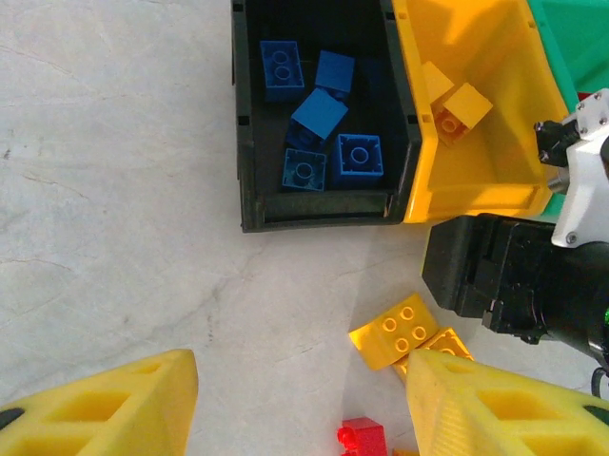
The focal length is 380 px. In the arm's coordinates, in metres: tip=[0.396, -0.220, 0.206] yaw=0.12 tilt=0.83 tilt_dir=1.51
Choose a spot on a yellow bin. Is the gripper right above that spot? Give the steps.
Yellow bin: at (476, 195)
Going straight down, the gripper lands at: (252, 368)
Offset right in the picture ≈ 0.161 m
Offset up in the picture ≈ 0.122 m
Picture right, in the arm's axes = (cos(yaw), sin(yaw)) = (cos(0.12), sin(0.12)) = (0.993, 0.120)
Picture up, in the arm's axes = (-sin(yaw), cos(yaw)) = (-0.120, 0.993)
Move = offset right · picture right + offset up · picture up = 0.161 · (0.993, 0.120) + 0.122 · (-0.120, 0.993) = (0.145, 0.140) m
New position = tip + move = (0.396, -0.220) + (0.145, 0.140) = (0.541, -0.080) m
Length of the move = √(0.145² + 0.140²) = 0.202 m
Lined up (within 0.02 m)? 0.202 ≥ 0.02, so no
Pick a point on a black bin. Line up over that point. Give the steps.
Black bin: at (249, 133)
Going straight down, the gripper lands at: (252, 368)
Offset right in the picture ≈ -0.012 m
Offset up in the picture ≈ 0.134 m
Picture right, in the arm's axes = (cos(yaw), sin(yaw)) = (cos(0.12), sin(0.12)) = (0.993, 0.120)
Picture up, in the arm's axes = (-sin(yaw), cos(yaw)) = (-0.120, 0.993)
Move = offset right · picture right + offset up · picture up = -0.012 · (0.993, 0.120) + 0.134 · (-0.120, 0.993) = (-0.028, 0.132) m
New position = tip + move = (0.396, -0.220) + (-0.028, 0.132) = (0.368, -0.088) m
Length of the move = √((-0.028)² + 0.132²) = 0.135 m
Lined up to begin with (within 0.02 m)? 0.135 ≥ 0.02, so no
